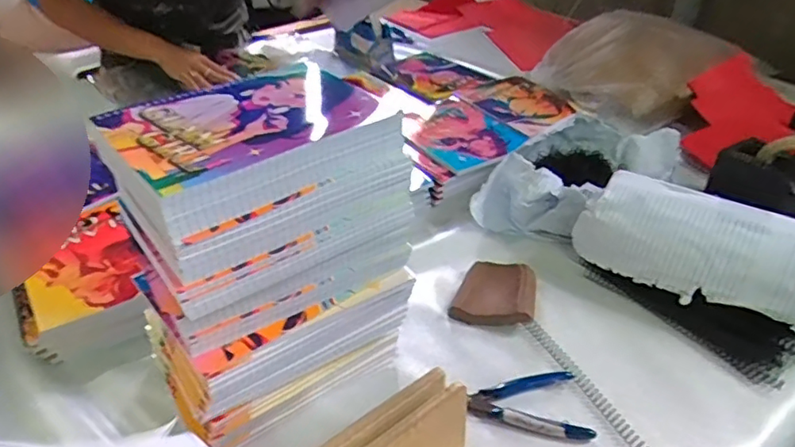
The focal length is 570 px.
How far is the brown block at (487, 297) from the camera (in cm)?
63.1
